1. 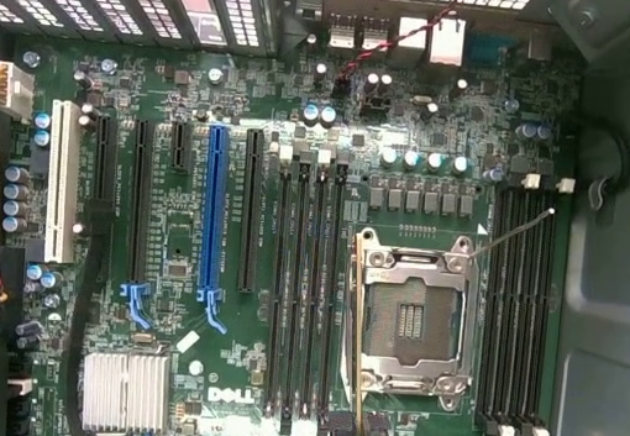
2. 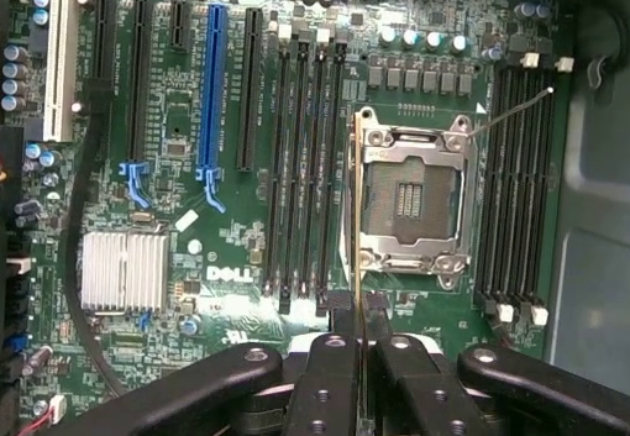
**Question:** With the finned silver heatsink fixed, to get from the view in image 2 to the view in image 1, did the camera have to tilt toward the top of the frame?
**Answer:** yes

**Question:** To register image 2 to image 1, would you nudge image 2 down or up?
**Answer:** down

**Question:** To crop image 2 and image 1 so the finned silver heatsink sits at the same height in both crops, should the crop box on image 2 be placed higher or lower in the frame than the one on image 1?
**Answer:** higher

